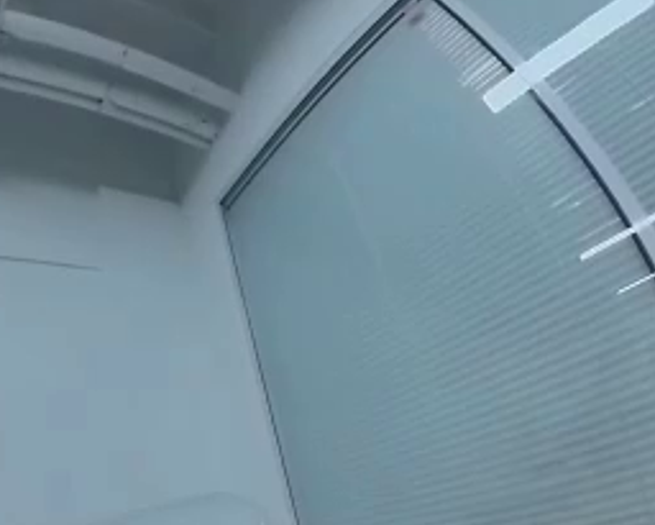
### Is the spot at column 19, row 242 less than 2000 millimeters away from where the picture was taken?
yep

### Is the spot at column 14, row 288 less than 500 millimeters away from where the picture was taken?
nope

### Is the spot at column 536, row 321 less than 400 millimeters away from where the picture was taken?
nope

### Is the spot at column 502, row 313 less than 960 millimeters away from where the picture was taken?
yep

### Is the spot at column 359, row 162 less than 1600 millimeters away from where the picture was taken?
yep

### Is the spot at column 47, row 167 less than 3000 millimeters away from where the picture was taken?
yep

